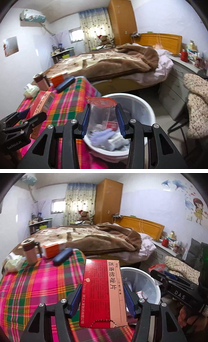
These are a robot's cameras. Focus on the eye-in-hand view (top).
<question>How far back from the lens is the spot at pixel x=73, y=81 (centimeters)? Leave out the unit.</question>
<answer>49.8</answer>
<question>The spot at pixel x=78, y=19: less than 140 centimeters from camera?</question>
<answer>nope</answer>
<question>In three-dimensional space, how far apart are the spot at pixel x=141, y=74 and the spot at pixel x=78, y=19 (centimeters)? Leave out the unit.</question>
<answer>278.8</answer>
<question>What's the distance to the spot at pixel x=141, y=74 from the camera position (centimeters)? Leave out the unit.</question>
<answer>61.4</answer>
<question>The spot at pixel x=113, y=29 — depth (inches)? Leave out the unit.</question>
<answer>78.9</answer>
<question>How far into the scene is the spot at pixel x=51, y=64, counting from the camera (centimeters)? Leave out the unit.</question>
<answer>217.5</answer>
